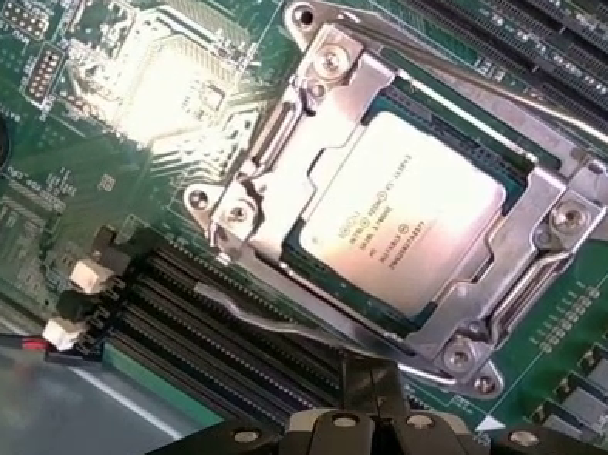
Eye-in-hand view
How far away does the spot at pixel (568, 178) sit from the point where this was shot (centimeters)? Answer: Roughly 14.6 cm from the viewpoint.
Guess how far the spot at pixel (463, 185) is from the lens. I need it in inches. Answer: Its depth is about 5.8 in.
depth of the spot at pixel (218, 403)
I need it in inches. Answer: Close to 7.2 in.
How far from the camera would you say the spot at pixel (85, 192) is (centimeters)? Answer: 17.5 cm, roughly.
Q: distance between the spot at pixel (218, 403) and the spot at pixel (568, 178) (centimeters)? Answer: 11.6 cm or so.
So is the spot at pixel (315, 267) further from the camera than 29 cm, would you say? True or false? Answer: False
